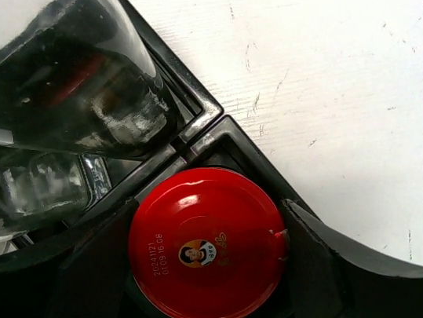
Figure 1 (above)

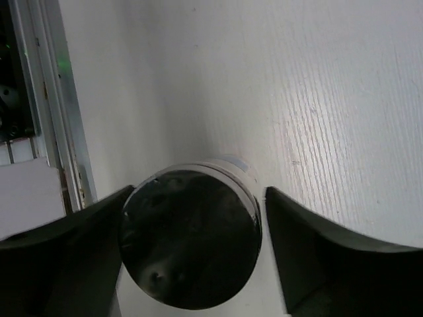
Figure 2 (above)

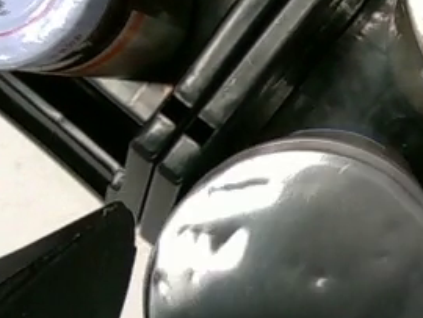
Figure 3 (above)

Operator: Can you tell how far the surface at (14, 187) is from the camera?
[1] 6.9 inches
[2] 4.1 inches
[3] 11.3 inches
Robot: [3]
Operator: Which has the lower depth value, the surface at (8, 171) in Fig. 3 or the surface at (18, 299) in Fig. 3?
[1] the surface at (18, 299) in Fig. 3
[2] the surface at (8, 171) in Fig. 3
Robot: [1]
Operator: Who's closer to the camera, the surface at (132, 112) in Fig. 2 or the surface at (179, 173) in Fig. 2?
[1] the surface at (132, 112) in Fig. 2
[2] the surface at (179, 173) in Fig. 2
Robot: [2]
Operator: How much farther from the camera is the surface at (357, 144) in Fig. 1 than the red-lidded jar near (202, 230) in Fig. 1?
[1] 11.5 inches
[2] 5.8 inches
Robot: [2]
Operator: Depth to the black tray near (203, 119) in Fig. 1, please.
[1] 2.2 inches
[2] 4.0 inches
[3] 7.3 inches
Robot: [3]
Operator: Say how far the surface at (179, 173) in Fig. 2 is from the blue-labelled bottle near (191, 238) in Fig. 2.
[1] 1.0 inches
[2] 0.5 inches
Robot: [1]
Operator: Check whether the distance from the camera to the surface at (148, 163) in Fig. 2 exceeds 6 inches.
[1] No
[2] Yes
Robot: [2]
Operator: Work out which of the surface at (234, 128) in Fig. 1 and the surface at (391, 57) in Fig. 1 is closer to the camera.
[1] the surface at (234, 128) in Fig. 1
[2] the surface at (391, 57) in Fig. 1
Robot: [1]
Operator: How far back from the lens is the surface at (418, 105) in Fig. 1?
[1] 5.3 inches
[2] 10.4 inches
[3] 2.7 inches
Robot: [2]
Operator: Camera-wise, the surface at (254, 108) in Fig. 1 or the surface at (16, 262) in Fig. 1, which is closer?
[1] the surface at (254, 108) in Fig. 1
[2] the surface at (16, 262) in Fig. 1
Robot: [2]
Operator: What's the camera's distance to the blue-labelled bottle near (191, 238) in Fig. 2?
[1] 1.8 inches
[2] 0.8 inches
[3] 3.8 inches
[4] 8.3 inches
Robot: [3]
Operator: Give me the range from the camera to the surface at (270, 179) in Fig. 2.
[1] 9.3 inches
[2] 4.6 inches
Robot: [1]
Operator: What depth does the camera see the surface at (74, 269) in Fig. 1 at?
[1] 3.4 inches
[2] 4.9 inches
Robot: [1]
